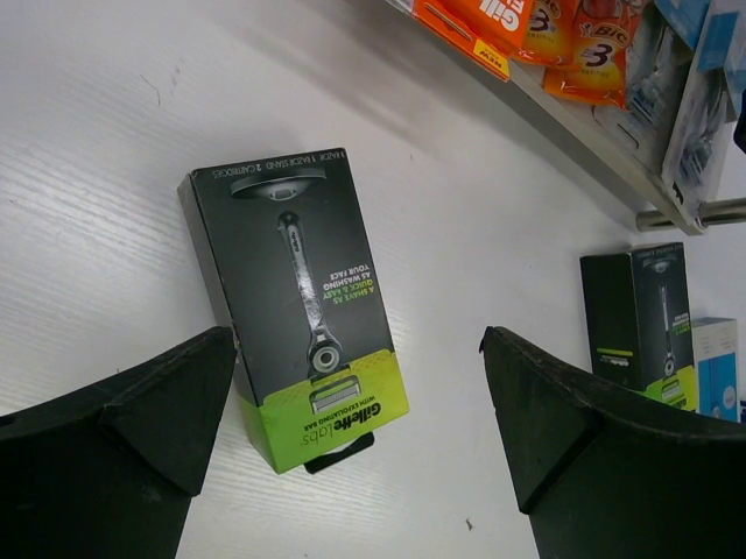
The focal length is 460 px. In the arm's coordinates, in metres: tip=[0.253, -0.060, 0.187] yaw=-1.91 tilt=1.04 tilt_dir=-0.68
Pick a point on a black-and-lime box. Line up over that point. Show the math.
Black-and-lime box: pixel (275, 224)
Spot straight below the gripper: (259, 326)
Gap right in the picture ≈ 0.009 m
Gap up in the picture ≈ 0.058 m
Picture right, in the arm's axes = (cos(yaw), sin(yaw)) = (cos(-1.91), sin(-1.91)) = (-0.333, -0.943)
Picture up, in the arm's axes = (-sin(yaw), cos(yaw)) = (0.943, -0.333)
Move = gap right * picture right + gap up * picture up = 0.009 * (-0.333, -0.943) + 0.058 * (0.943, -0.333) = (0.052, -0.028) m
Target = tip + move = (0.253, -0.060) + (0.052, -0.028) = (0.305, -0.088) m
Distance to move = sqrt(0.052^2 + (-0.028)^2) = 0.059 m
Lined up before the move (within 0.02 m)? 0.059 >= 0.02, so no
